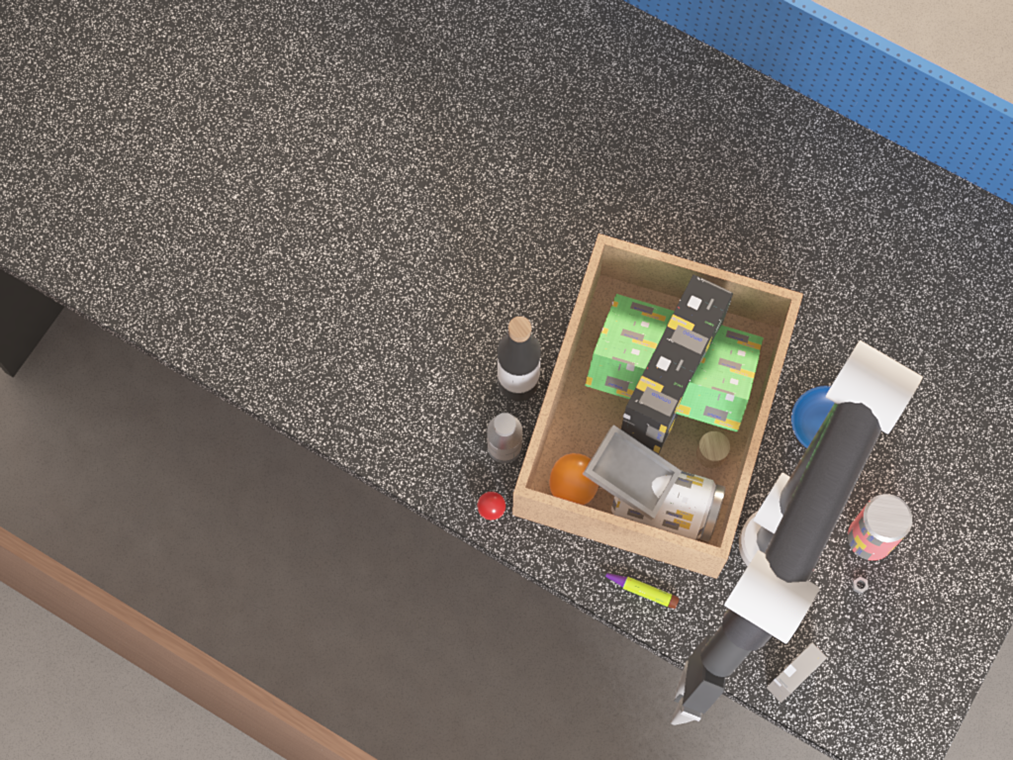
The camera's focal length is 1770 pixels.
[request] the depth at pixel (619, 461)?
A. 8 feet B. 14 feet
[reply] A
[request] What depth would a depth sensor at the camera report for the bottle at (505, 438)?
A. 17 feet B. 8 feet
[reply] B
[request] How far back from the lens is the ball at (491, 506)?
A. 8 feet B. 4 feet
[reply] A
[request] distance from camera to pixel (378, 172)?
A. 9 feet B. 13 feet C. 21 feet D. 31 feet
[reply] A
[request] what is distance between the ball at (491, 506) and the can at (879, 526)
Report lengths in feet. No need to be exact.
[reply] 2 feet.
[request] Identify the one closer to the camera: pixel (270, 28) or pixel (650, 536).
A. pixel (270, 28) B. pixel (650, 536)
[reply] B
